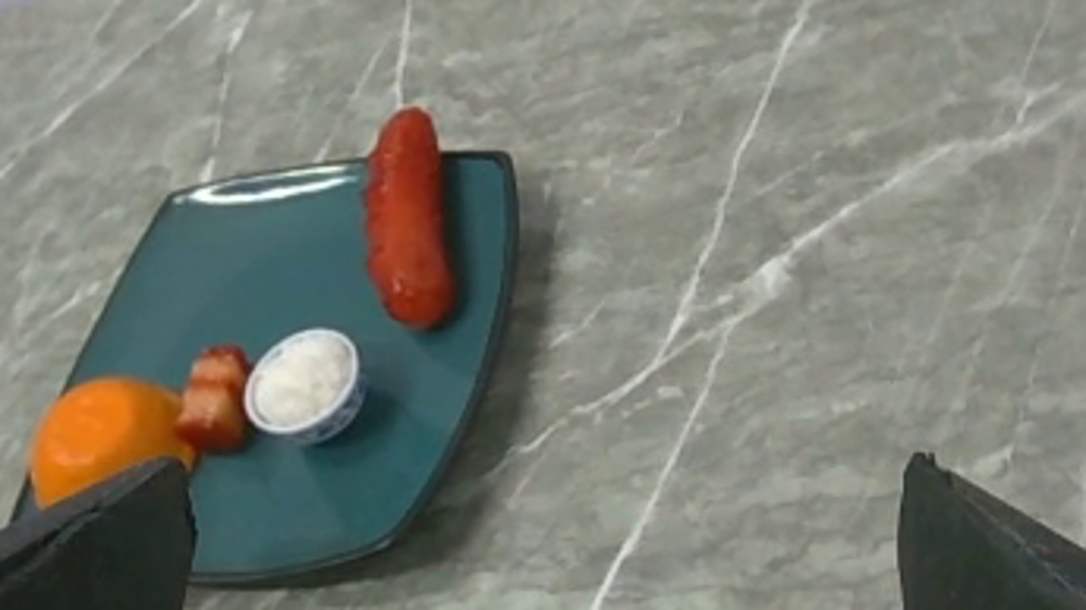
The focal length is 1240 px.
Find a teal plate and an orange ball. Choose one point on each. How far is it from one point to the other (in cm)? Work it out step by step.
Teal plate: pixel (247, 259), depth ≈ 50.5 cm
Orange ball: pixel (105, 426), depth ≈ 43.8 cm
Offset in the image plane ≈ 7.1 cm
Depth offset = 50.5 - 43.8 = 6.7 cm
Distance = √(offset in the image plane² + depth offset²) = √(7.1² + 6.7²) = 9.8 cm
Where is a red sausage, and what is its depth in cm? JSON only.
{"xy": [407, 171], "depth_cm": 46.1}
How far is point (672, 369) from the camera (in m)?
0.417
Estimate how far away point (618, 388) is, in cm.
42.0
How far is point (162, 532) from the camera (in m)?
0.140
